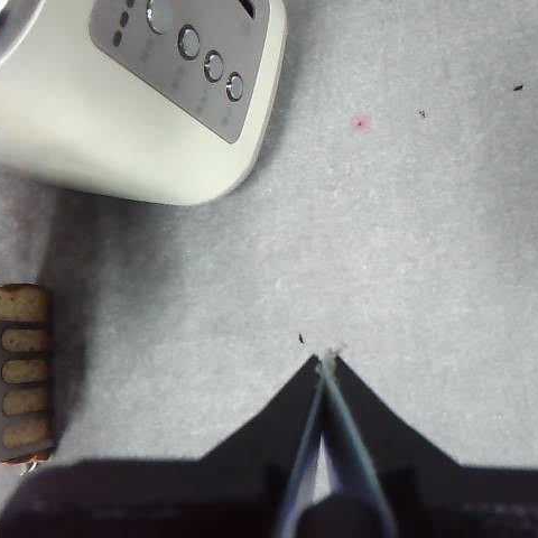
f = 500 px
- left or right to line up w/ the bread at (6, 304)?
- Left.
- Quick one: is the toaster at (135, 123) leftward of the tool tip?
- Yes.
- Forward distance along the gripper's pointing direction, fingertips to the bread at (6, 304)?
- 6.3 in.
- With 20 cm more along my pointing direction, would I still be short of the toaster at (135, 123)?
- No.
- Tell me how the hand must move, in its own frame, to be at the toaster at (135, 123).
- Left 3.2 in, up 2.1 in, forward 3.9 in.
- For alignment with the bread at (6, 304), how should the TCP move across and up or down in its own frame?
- Left 7.7 in, down 2.3 in.
